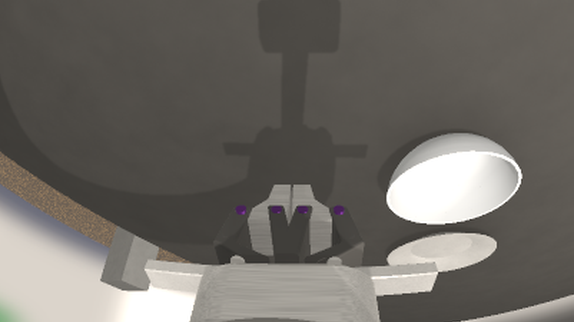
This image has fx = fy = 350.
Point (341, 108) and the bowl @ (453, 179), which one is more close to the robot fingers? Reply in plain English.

Of the two candidates, point (341, 108) and the bowl @ (453, 179), the one nearest the TCP is point (341, 108).

